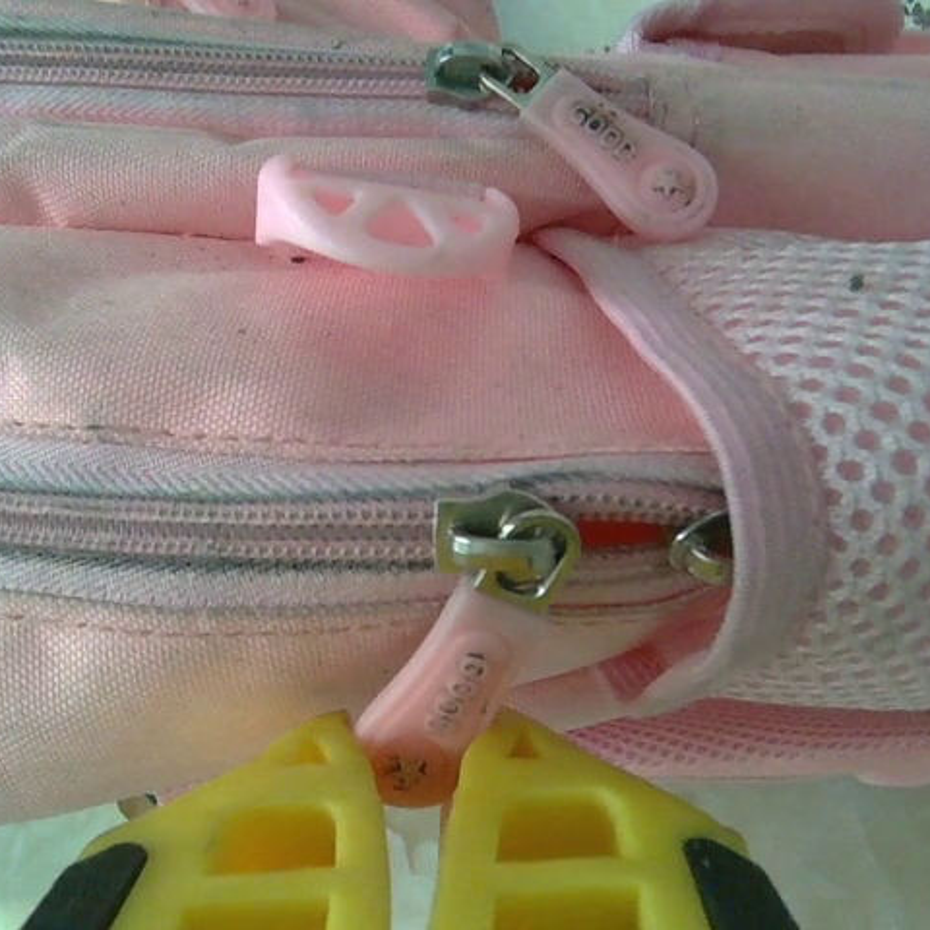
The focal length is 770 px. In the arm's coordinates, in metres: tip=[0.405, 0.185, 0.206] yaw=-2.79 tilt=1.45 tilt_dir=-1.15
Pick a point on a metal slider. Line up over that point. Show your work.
Metal slider: pixel (508, 547)
Going straight down, the gripper lands at: (398, 761)
Error right in the image ≈ 0.024 m
Error up in the image ≈ 0.005 m
Image right, in the arm's axes = (cos(yaw), sin(yaw)) = (cos(-2.79), sin(-2.79)) = (-0.939, -0.344)
Image up, in the arm's axes = (-sin(yaw), cos(yaw)) = (0.344, -0.939)
Move = error right × image right + error up × image up = 0.024 × (-0.939, -0.344) + 0.005 × (0.344, -0.939) = (-0.021, -0.013) m
New position = tip + move = (0.405, 0.185) + (-0.021, -0.013) = (0.384, 0.172) m
Length of the move = √((-0.021)² + (-0.013)²) = 0.025 m
Lined up before the move (within 0.02 m)? 0.025 ≥ 0.02, so no
